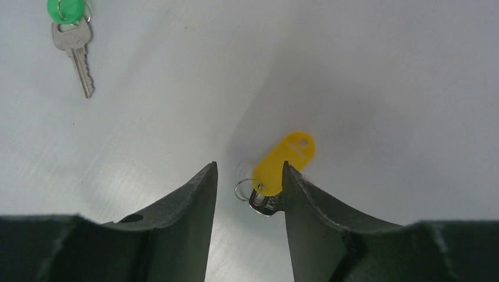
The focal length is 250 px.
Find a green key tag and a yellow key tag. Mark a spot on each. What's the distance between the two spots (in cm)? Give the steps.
Green key tag: at (63, 13), depth ≈ 15.9 cm
Yellow key tag: at (293, 150), depth ≈ 16.5 cm
Offset across the image ≈ 17.0 cm
Depth offset = 16.5 − 15.9 = 0.6 cm
Total distance = √(offset across the image² + depth offset²) = √(17.0² + 0.6²) = 17.0 cm
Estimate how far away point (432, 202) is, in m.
0.169
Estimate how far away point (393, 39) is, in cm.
16.6
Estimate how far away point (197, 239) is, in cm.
9.5
